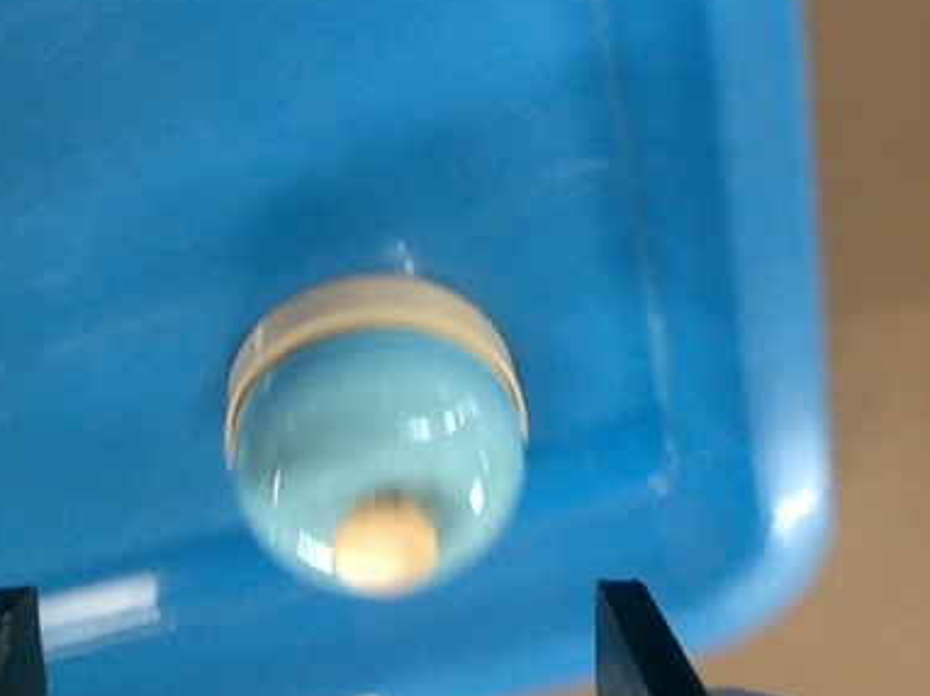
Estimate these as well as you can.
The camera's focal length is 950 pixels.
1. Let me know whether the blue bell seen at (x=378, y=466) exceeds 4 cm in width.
yep
